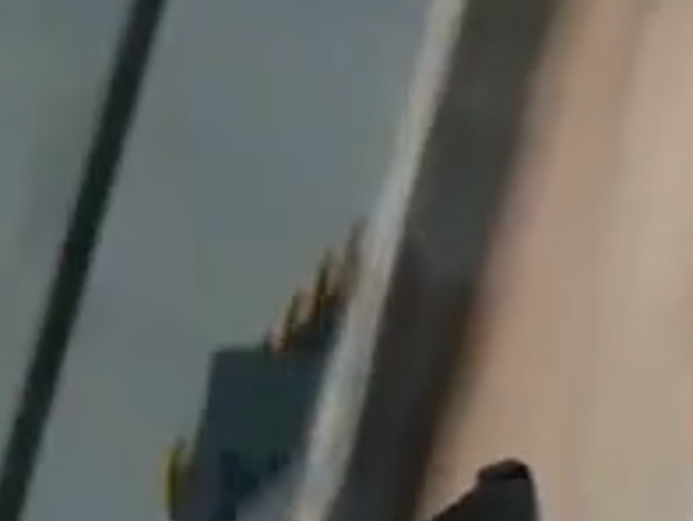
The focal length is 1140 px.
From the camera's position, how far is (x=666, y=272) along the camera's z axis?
0.985ft

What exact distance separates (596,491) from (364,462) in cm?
6.4

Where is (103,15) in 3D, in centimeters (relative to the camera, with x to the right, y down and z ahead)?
(-36.3, -38.3, 196.7)

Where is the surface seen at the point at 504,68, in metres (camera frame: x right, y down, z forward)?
(0.047, -0.056, 0.336)

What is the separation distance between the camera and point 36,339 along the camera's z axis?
6.025 ft

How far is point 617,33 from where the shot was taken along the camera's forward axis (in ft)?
1.089

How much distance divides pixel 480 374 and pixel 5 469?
158.3 centimetres

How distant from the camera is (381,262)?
0.332m

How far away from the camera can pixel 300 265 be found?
1.530m

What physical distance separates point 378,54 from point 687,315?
1.280 meters

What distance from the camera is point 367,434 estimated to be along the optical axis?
31.9cm

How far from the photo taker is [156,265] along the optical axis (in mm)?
1716

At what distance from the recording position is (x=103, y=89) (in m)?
1.910

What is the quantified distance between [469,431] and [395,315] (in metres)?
0.039

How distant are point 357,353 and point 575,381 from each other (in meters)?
0.062

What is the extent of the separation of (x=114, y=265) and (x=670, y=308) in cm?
153.3

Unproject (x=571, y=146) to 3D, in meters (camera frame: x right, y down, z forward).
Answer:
(0.065, -0.033, 0.327)

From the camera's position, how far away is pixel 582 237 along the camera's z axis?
1.043 feet
